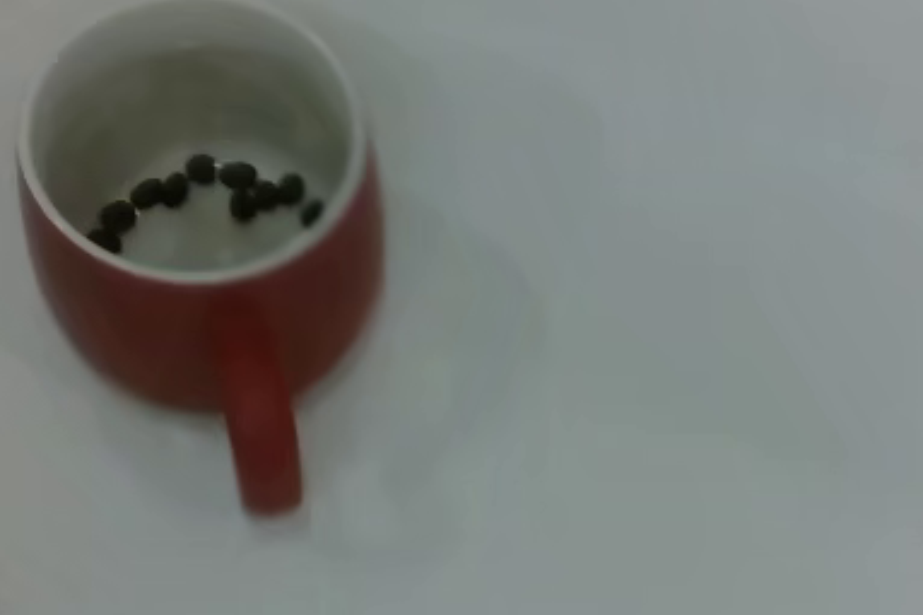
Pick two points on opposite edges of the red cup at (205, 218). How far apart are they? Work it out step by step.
Actual size: about 13.6 cm
Endpoints: (142, 3), (290, 507)
Size in the image = sqrt((290 - 142)^2 + (507 - 3)^2) = 525 px
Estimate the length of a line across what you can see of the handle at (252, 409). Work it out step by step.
Actual size: about 1.6 cm
Endpoints: (224, 415), (290, 403)
Size in the image = sqrt((290 - 224)^2 + (415 - 403)^2) = 67 px
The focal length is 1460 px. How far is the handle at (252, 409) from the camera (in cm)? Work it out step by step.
Distance = focal length * actual size / size in the image = 1460 * 1.6 / 67 = 34.9 cm
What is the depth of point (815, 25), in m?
0.475
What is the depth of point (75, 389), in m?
0.418
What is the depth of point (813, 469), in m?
0.425
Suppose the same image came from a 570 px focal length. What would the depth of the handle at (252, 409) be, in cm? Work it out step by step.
Distance = focal length * actual size / size in the image = 570 * 1.6 / 67 = 13.6 cm
